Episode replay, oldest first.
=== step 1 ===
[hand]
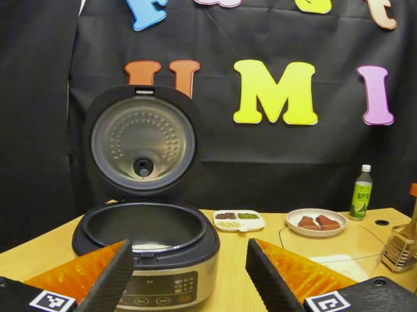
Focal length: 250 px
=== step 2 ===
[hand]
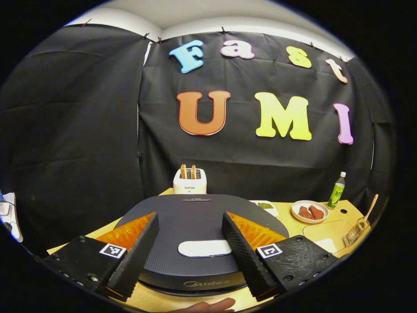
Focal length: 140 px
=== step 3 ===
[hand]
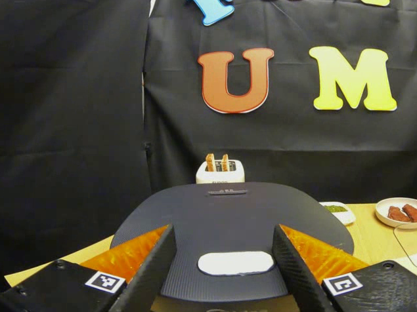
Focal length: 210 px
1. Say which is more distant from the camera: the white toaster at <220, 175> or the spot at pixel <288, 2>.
the spot at pixel <288, 2>
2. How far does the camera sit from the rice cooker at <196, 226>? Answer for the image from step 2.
15.3 cm
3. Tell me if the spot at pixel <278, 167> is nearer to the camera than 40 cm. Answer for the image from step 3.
no
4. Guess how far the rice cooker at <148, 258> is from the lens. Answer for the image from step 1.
27.9 cm
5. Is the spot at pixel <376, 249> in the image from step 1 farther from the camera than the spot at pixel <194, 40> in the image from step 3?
no
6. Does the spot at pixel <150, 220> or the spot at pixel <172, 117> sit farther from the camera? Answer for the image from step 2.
the spot at pixel <172, 117>
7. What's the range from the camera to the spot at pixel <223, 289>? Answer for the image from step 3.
10.7 cm
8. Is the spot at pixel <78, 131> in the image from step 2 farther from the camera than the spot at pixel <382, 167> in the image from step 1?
no
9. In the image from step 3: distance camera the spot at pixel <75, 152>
68.9 cm
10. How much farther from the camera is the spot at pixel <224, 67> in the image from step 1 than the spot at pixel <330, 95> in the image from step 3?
28.3 cm
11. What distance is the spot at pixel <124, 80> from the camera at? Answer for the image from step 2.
64.0 cm
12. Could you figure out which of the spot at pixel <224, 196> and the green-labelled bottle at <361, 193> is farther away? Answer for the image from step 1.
the spot at pixel <224, 196>
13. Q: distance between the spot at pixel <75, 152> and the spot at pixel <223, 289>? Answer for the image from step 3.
78.8 cm
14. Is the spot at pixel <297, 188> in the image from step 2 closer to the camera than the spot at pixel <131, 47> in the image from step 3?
yes
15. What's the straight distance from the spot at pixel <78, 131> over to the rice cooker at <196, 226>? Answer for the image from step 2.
76.8 cm
